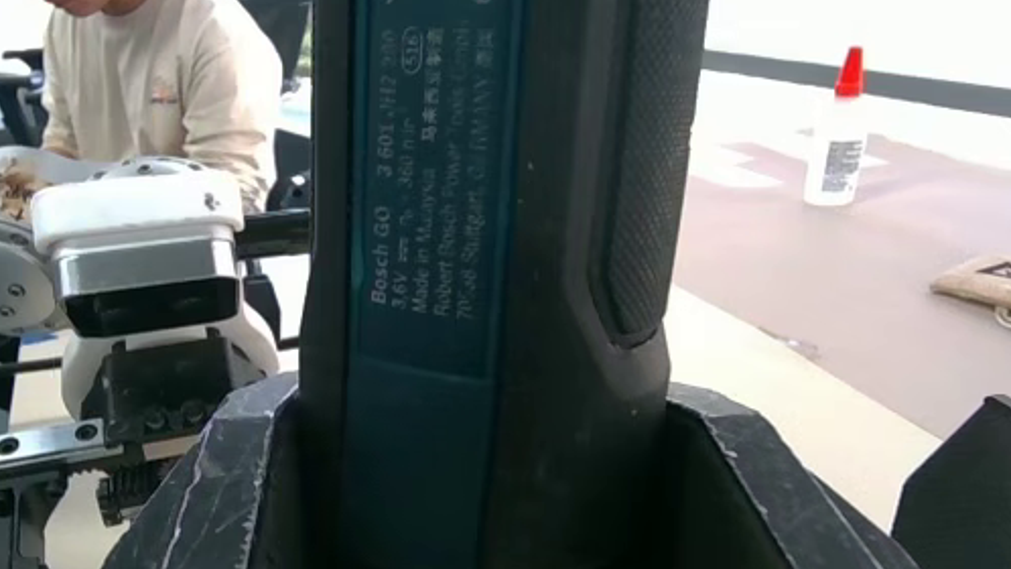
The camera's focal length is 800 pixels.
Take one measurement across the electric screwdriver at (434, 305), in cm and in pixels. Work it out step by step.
Actual span ≈ 3.2 cm
Edge pixels: (306, 302), (662, 313)
Span in the image = sqrt((662 - 306)^2 + (313 - 302)^2) = 356 px
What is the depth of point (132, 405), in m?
0.201
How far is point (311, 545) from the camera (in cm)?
8.2
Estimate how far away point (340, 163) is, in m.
0.067
